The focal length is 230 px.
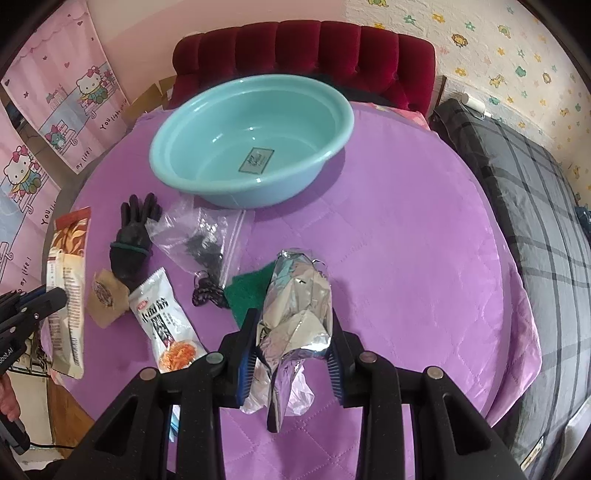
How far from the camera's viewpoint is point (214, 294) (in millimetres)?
243

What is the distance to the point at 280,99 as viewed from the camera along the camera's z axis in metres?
0.32

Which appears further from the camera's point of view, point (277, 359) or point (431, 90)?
point (431, 90)

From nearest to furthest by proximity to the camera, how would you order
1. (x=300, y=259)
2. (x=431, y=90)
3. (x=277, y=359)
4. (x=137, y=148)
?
(x=277, y=359) < (x=300, y=259) < (x=137, y=148) < (x=431, y=90)

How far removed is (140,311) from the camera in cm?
22.9

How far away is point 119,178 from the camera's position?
1.135 ft

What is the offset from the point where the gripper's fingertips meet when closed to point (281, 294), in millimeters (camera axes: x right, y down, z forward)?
(-6, -19, -27)

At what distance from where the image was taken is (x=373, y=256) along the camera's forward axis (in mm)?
252

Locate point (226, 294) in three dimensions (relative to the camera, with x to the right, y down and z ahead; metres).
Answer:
(-0.071, 0.042, 0.238)

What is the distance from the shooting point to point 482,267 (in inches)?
8.95

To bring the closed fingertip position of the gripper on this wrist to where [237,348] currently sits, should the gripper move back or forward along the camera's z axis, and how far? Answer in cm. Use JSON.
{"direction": "back", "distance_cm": 4.5}

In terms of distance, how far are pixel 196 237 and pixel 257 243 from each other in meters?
0.07

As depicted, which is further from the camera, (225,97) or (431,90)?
(431,90)

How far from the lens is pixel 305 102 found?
0.985 feet

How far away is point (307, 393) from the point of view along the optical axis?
18.7 cm

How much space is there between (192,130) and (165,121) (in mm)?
50

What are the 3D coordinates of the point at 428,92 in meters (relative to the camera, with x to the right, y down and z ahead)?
(0.621, -0.738, 0.685)

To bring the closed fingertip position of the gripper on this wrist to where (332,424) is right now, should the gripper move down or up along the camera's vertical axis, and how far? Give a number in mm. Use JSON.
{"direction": "down", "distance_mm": 136}

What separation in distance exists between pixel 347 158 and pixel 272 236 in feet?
0.57

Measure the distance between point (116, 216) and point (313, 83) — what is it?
1.306 ft

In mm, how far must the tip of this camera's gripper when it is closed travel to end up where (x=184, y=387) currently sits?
79

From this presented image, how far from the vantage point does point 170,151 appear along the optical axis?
0.26 metres

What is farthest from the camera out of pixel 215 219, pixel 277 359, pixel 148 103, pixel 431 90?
pixel 148 103

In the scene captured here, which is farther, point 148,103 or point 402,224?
point 148,103

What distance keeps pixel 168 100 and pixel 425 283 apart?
49.64 inches

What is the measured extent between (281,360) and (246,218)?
217 mm

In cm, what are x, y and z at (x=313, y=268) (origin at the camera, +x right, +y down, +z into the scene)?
(1.1, 0.6, 11.2)
